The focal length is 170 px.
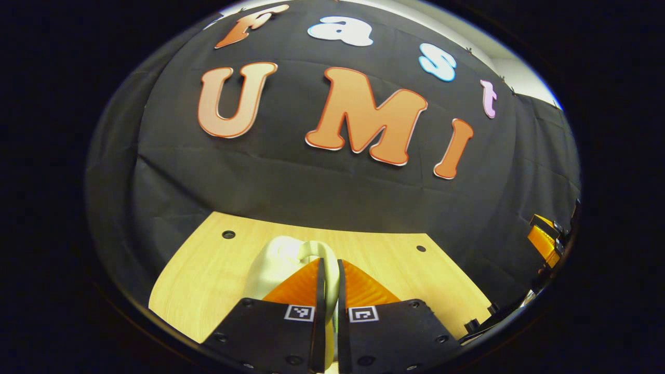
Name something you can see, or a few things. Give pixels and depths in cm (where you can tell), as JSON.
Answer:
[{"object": "wooden table", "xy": [208, 270], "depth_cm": 35.2}, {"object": "pale suitcase", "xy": [270, 270]}]

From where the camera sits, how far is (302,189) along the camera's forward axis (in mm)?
628

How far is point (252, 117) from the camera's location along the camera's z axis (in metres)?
0.46

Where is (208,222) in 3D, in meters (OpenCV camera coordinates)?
(-0.554, 0.163, 0.580)

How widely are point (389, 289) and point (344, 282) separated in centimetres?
50.3

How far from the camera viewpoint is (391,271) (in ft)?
1.77

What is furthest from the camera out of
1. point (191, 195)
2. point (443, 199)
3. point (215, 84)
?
point (443, 199)

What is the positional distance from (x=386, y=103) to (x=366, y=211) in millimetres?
505

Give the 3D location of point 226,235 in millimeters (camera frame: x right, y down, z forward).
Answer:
(-424, 207, 551)

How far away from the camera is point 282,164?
568 millimetres

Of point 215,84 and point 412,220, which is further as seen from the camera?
point 412,220

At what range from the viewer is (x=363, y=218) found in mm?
729

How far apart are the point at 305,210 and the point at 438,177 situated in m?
0.63

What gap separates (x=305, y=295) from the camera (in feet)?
0.27

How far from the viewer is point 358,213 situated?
0.71 metres

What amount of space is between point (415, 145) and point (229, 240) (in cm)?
84.5

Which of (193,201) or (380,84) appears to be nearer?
(380,84)

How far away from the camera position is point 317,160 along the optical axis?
1.890ft
